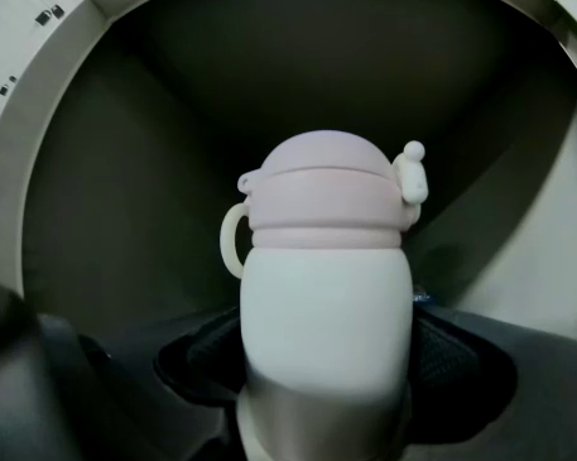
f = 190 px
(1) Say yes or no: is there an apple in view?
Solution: No, there's no apple.
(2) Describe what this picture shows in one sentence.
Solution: A white bottle with a pale pink lid is held between the dark jaws of a gripper in front of a dark, round-rimmed opening.
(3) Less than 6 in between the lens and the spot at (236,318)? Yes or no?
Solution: Yes
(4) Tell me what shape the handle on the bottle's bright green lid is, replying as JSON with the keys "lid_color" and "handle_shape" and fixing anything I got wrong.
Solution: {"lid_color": "pale pink, not bright green", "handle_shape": "curved loop"}
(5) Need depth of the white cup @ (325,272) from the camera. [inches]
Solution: 2.0
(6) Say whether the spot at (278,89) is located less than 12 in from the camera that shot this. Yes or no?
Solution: Yes
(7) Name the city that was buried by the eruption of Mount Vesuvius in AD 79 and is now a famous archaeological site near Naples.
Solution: Pompeii was buried by that eruption, as was nearby Herculaneum.
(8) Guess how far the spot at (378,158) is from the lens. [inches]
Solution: 2.2
